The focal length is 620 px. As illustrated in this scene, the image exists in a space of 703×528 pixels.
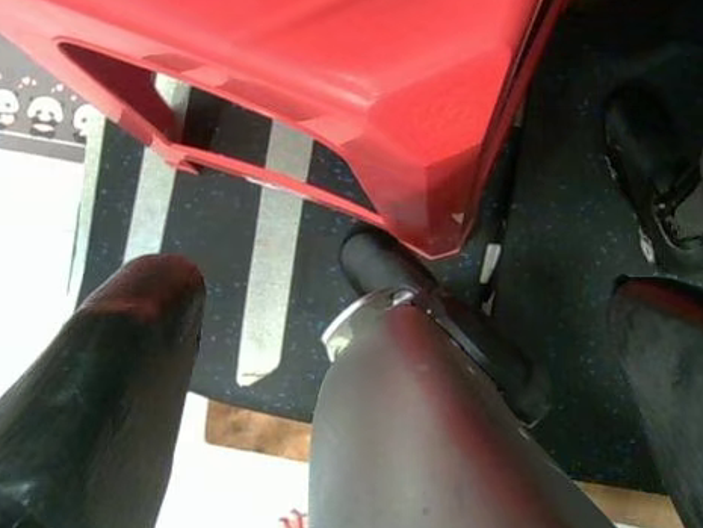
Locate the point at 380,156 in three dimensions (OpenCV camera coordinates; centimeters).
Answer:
(1.2, -4.5, 25.0)

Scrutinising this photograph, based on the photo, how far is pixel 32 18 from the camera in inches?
10.38

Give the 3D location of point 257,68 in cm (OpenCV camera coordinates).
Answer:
(-3.3, -6.8, 20.8)

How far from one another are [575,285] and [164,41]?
1.717ft

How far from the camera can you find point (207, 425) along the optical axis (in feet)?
2.31

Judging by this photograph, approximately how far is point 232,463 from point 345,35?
62.0 centimetres

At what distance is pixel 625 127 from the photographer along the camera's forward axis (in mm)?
578

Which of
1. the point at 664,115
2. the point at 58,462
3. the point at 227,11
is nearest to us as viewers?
the point at 58,462

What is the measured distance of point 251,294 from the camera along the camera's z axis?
641 millimetres

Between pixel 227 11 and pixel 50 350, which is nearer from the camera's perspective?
pixel 50 350

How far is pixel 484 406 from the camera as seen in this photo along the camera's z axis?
0.603 ft

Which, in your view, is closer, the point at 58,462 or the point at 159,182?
the point at 58,462

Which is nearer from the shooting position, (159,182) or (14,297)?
(159,182)

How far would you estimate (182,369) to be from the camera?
88 mm

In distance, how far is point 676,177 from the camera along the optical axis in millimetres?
544

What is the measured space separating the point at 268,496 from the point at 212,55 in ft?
2.04

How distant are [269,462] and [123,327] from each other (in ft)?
2.27

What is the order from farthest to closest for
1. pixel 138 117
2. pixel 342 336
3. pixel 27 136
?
pixel 27 136, pixel 138 117, pixel 342 336

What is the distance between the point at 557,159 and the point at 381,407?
1.622 ft

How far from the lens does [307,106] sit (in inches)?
8.66

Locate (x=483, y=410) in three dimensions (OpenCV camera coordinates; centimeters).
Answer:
(3.8, 4.3, 18.0)

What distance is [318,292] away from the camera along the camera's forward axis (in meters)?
0.64

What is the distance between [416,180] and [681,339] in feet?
0.63
